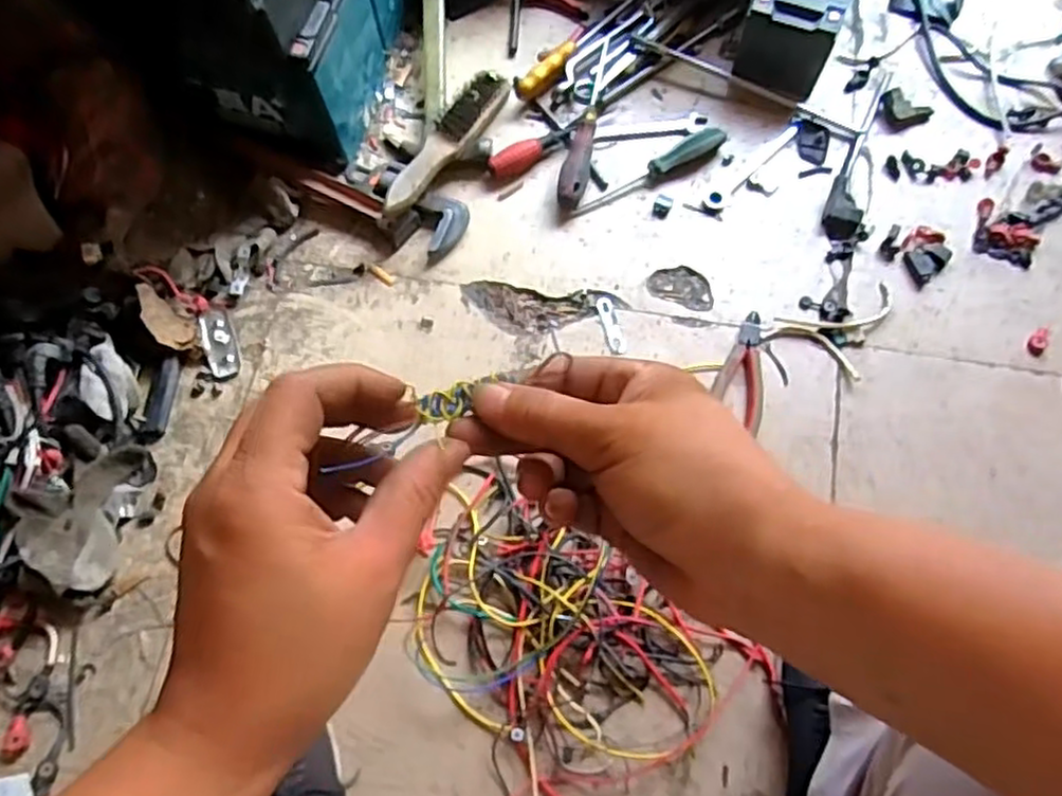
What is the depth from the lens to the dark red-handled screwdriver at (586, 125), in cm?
86.5
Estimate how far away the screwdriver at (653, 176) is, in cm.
84.4
